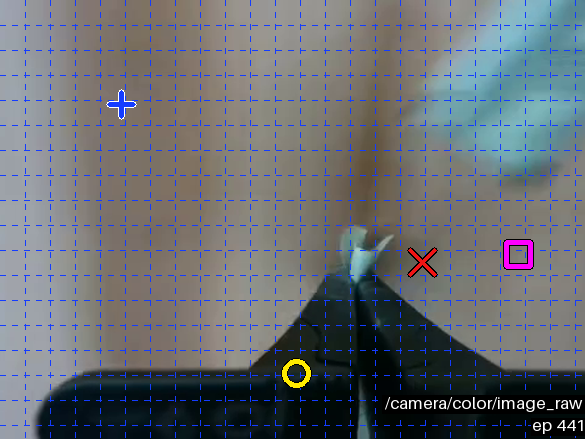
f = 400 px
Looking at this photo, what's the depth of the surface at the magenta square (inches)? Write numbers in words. four inches
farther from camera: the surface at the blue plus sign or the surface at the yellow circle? the surface at the blue plus sign
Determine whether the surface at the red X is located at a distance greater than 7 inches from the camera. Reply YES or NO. NO
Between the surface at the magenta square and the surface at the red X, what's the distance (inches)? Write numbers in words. one inch
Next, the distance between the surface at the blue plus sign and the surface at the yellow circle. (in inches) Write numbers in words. four inches
